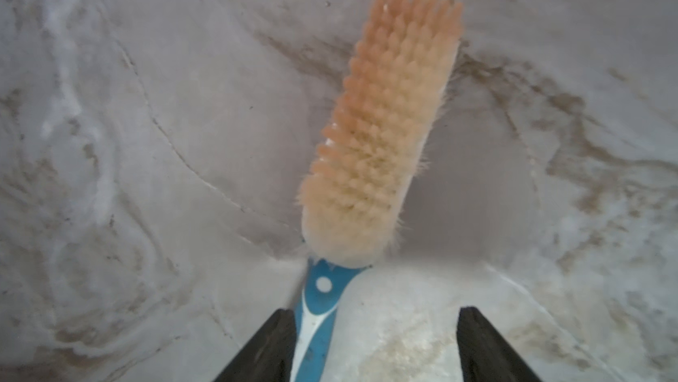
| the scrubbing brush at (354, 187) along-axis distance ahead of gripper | 0.011 meters |
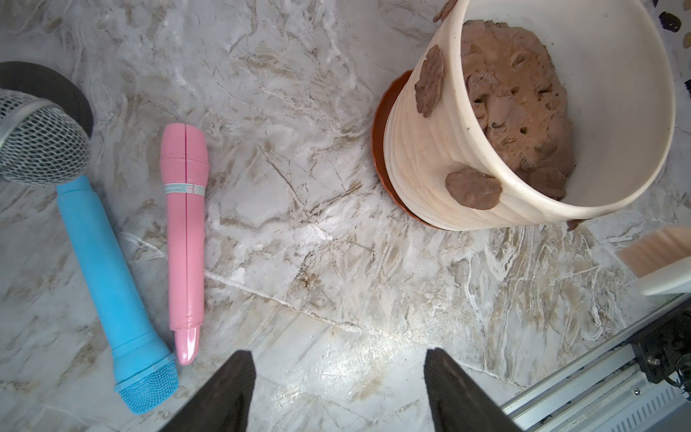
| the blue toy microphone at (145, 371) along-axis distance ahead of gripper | 0.081 meters |
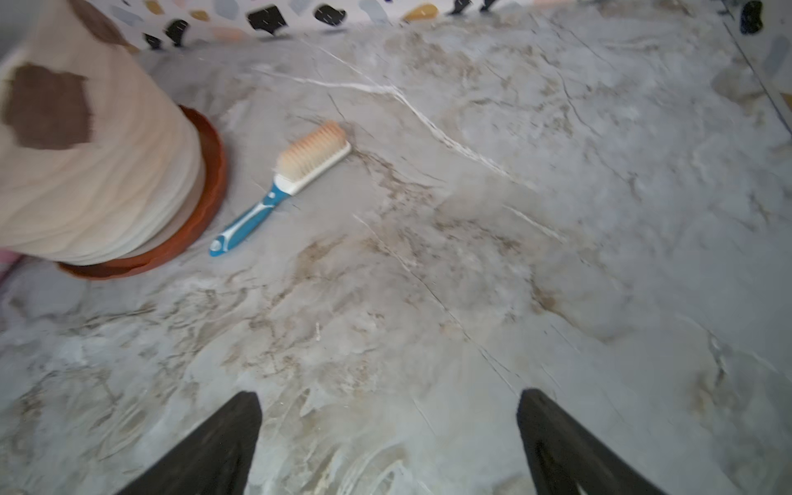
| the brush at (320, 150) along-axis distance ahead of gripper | 0.252 meters |
